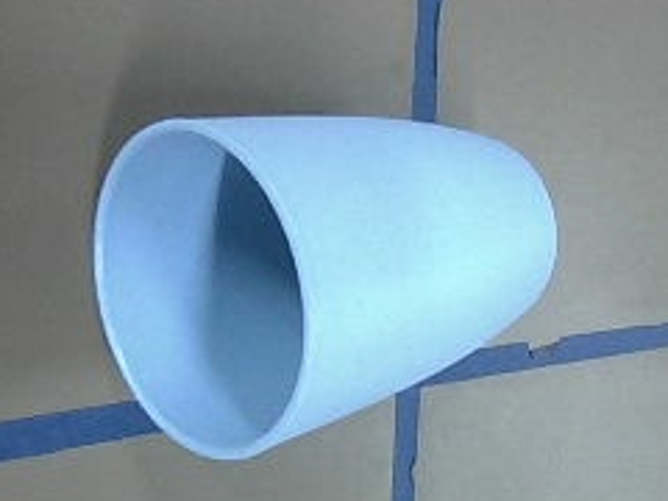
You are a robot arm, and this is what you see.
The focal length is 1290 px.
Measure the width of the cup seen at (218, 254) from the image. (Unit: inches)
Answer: About 2.9 in.
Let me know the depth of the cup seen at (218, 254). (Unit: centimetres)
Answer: About 33.6 cm.
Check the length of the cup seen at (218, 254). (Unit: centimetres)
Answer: About 12.5 cm.
